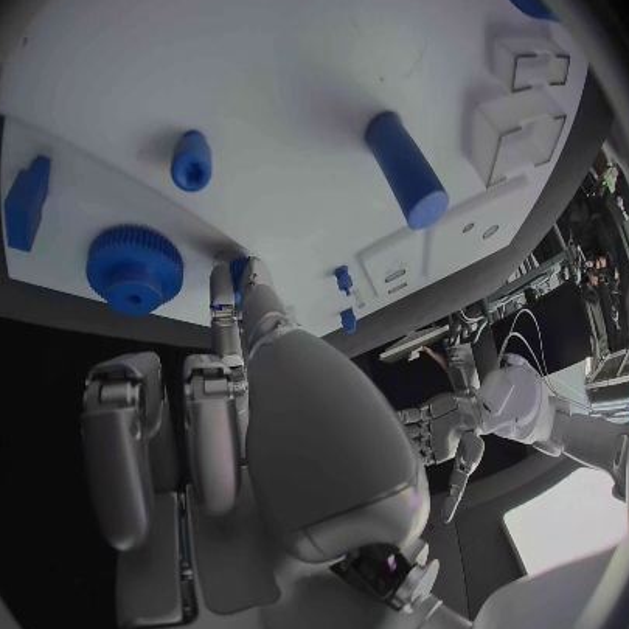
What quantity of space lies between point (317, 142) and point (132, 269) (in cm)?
11.3

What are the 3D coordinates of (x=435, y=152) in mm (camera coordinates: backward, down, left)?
(-102, -78, -74)

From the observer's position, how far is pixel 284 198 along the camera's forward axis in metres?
0.11

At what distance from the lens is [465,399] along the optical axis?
266 millimetres

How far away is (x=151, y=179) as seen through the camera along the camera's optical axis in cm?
6.8

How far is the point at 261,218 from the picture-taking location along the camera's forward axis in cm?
11.8

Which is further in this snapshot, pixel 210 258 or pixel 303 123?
pixel 210 258

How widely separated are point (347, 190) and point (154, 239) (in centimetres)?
11.3

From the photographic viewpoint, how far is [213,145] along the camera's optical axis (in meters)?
0.07

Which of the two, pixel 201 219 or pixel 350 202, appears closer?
pixel 201 219

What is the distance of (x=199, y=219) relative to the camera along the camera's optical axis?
101 mm

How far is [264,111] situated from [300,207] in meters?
0.06

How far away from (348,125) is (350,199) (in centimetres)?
4.5

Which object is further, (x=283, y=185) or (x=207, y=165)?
(x=283, y=185)

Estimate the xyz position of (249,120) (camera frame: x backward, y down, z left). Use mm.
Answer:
(-67, -62, 24)

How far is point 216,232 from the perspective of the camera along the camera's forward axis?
114 millimetres

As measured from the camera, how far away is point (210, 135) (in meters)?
0.07
